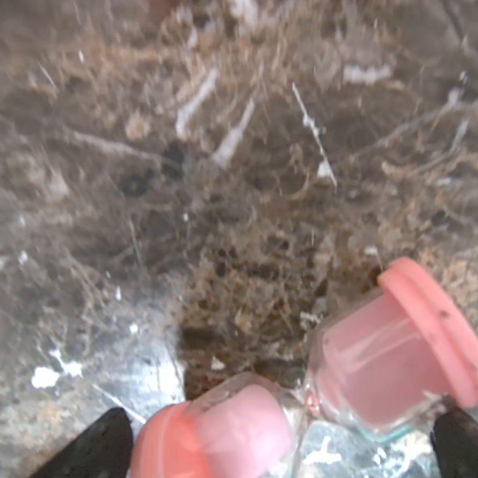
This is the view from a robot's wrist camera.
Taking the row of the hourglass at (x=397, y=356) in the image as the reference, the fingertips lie below it.
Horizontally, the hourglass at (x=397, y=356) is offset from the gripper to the right.
